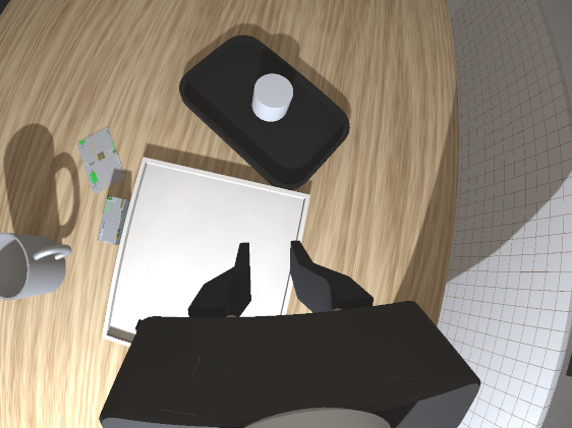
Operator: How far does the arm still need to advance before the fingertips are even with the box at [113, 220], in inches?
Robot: About 8.4 in, forward only.
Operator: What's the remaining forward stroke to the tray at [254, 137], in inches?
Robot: About 11.4 in, forward only.
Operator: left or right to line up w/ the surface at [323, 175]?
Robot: The answer is right.
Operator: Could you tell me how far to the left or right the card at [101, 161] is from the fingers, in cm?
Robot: 22.0 cm to the left, roughly.
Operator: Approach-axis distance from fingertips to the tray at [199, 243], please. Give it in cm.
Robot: Approx. 22.8 cm.
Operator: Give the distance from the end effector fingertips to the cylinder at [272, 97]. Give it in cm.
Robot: Close to 28.3 cm.
